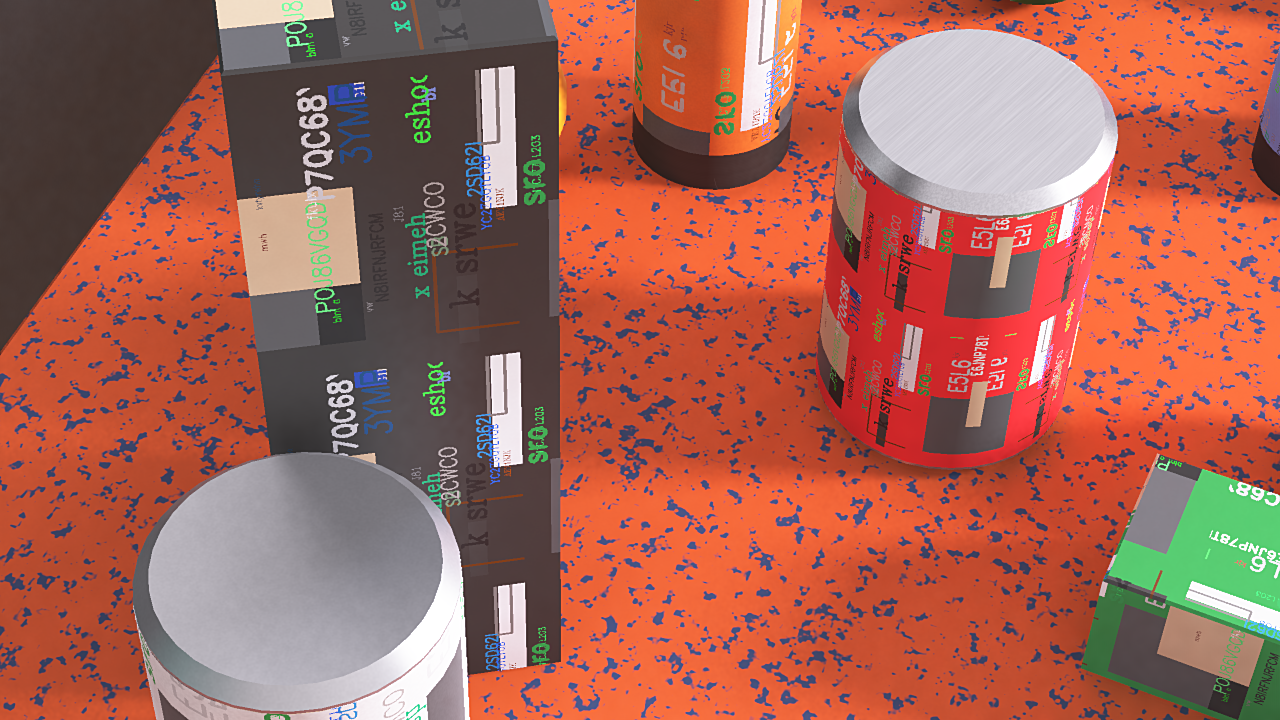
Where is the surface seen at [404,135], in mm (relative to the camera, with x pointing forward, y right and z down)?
(543, -50, -48)

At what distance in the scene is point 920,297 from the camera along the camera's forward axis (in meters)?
0.69

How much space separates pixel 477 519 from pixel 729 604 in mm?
97

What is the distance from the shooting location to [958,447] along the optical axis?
2.395ft

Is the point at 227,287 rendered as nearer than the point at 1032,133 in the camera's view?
No

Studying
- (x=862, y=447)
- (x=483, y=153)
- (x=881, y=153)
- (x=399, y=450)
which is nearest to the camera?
(x=483, y=153)

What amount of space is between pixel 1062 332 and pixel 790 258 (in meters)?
0.12

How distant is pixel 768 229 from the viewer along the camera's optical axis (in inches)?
31.84

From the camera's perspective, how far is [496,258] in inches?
22.64

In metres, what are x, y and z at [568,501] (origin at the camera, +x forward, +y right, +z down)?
(0.732, -0.020, 0.041)

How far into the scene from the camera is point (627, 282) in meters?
0.79

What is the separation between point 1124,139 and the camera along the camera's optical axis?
0.84 meters

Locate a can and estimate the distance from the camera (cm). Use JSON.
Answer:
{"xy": [960, 245], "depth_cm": 67.1}

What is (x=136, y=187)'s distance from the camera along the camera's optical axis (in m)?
0.82

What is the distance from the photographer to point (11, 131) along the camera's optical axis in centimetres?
116.8

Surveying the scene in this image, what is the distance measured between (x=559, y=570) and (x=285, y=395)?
0.337ft

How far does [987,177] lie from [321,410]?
0.616 feet

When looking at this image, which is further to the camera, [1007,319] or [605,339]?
[605,339]
